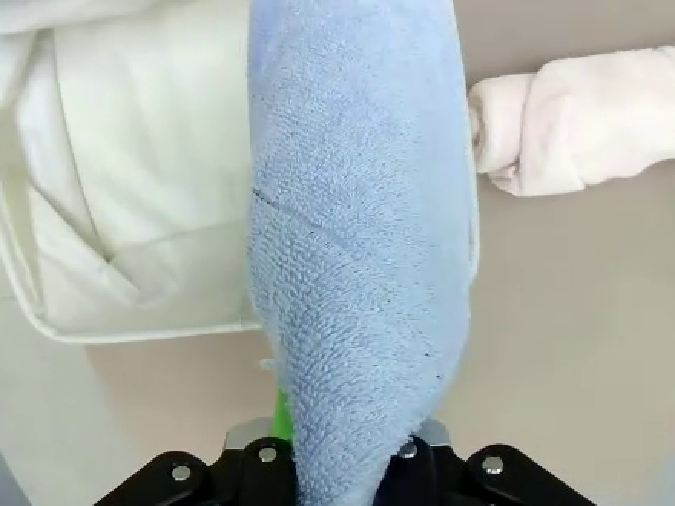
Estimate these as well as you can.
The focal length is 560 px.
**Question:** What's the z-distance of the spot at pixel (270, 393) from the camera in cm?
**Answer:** 48.1

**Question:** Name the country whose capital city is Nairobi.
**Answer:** Kenya

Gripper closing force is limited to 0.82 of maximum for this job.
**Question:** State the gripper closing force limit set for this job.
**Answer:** 0.82 of maximum

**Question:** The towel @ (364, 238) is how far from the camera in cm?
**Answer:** 12.1

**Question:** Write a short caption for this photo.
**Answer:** Gripper holding a cloth above a table

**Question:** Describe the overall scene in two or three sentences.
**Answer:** A black gripper at the bottom edge holds a light blue terry cloth that fills the middle of the view. To the left is an off-white, fabric-lined container, and to the right a rolled pale cloth lies on a beige surface.

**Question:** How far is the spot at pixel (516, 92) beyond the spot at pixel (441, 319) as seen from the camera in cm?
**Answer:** 21.0

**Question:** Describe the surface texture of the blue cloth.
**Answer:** Fuzzy, looped terry texture

